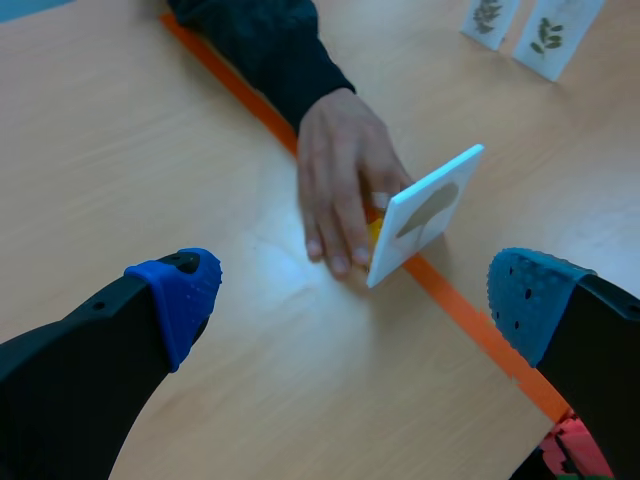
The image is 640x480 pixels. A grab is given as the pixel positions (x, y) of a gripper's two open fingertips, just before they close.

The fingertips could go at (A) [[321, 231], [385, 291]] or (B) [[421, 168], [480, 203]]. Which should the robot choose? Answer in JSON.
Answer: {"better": "B", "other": "misses"}

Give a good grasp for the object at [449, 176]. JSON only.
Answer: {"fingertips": [[394, 179], [456, 231]]}

